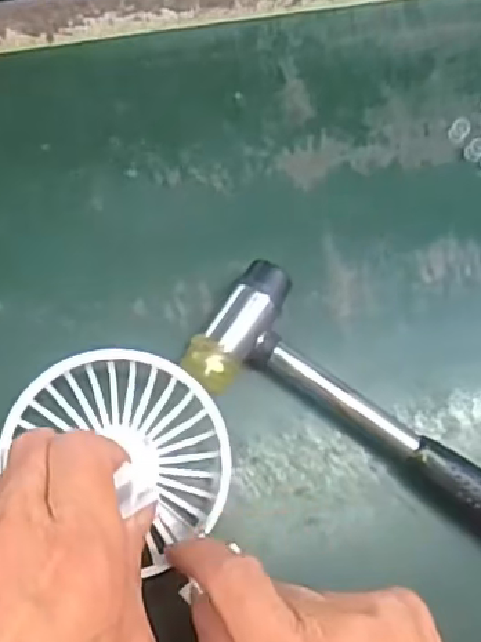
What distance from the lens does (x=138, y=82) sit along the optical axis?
0.379 meters

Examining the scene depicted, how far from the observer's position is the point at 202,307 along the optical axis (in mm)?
354

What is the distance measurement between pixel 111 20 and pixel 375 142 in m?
0.137

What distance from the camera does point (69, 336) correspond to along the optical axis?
0.343 m

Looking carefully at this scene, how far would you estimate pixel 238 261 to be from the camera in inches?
14.29

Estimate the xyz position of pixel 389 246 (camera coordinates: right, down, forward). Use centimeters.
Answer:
(6.9, -3.3, 37.6)

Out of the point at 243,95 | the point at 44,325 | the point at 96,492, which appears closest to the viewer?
the point at 96,492

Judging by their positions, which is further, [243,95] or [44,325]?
[243,95]

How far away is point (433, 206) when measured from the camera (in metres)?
0.385

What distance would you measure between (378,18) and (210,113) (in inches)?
3.82

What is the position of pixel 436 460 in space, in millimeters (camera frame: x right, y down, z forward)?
(83, 60, 332)

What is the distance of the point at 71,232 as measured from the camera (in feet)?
1.154

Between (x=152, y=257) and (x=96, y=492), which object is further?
(x=152, y=257)

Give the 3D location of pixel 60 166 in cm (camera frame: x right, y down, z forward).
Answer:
(-8.1, -6.8, 35.9)

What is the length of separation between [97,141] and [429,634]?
0.252 metres

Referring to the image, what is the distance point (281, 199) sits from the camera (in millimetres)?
374

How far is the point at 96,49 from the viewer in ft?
1.250

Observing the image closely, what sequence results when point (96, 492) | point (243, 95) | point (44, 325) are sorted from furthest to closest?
point (243, 95) > point (44, 325) > point (96, 492)

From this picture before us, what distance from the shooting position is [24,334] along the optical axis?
0.340 meters

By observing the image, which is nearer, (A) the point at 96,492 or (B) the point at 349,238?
(A) the point at 96,492

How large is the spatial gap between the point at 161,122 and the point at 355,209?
0.324ft

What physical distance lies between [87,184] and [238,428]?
0.423 ft

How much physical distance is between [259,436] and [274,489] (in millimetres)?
24
